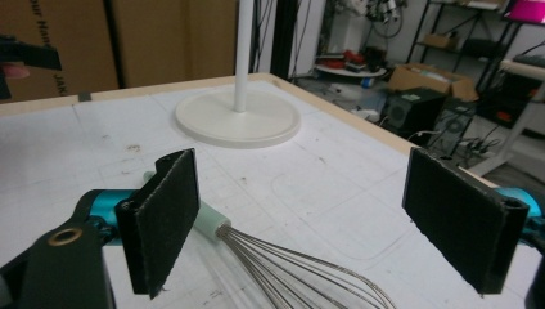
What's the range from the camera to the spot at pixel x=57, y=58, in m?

0.306 m

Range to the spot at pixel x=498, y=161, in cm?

169.1 cm

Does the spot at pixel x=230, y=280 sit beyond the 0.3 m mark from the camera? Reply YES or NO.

NO

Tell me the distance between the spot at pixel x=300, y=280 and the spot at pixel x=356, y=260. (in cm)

5.8 cm

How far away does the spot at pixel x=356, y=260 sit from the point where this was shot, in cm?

25.2 cm

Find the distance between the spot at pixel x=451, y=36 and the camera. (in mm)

2847 mm

